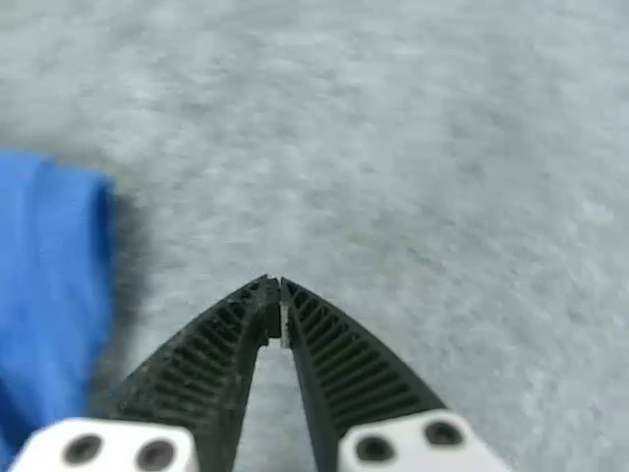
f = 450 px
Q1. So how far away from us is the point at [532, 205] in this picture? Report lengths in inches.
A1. Roughly 8.0 in.

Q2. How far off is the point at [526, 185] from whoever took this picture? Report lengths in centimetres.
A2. Maybe 20.2 cm.

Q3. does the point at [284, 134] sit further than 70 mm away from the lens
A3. Yes

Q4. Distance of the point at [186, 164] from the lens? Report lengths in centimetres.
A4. It's 16.3 cm away.

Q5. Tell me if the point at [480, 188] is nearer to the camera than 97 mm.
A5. No

